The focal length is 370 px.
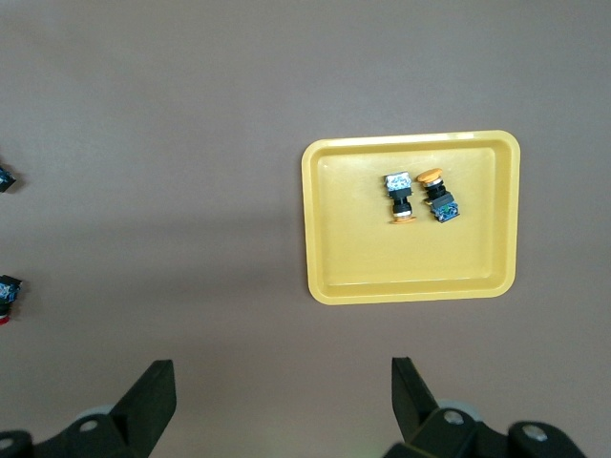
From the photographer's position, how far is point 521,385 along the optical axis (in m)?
0.647

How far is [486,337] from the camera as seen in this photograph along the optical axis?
2.079 feet

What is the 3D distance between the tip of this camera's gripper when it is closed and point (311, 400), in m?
0.555

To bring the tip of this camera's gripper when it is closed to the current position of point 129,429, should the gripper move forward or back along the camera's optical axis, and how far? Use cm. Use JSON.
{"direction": "back", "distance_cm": 5.0}

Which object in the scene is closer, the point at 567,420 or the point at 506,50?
the point at 506,50

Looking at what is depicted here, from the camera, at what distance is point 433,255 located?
612mm

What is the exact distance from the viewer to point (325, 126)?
580mm

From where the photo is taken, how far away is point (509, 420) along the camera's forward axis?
660 millimetres

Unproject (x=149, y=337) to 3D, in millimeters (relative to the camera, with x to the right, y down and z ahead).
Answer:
(-279, 188, 647)

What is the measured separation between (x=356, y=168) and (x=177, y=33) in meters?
0.344

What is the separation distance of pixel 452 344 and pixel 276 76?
53.3 cm

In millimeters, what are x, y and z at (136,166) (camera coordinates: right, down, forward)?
(-277, -104, 596)

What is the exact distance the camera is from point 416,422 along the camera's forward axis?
0.376ft

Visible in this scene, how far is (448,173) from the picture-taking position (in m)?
0.588

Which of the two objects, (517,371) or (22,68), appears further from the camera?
(517,371)

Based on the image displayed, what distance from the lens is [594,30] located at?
0.546m

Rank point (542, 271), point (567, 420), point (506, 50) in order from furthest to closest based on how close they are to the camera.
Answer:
point (567, 420) → point (542, 271) → point (506, 50)

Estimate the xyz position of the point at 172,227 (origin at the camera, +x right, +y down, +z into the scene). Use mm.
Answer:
(-225, -5, 612)

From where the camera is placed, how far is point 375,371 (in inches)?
25.53

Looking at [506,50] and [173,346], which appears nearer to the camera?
[506,50]

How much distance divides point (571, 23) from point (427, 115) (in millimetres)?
245

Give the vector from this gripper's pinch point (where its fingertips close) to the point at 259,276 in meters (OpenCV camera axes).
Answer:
(-0.071, 0.017, 0.460)

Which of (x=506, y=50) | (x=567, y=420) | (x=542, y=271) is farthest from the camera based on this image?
(x=567, y=420)

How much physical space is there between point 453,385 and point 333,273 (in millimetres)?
298

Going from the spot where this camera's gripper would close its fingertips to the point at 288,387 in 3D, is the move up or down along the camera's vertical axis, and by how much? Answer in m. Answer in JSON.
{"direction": "down", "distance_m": 0.222}

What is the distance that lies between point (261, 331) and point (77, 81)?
0.501m

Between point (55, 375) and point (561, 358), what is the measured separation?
35.45 inches
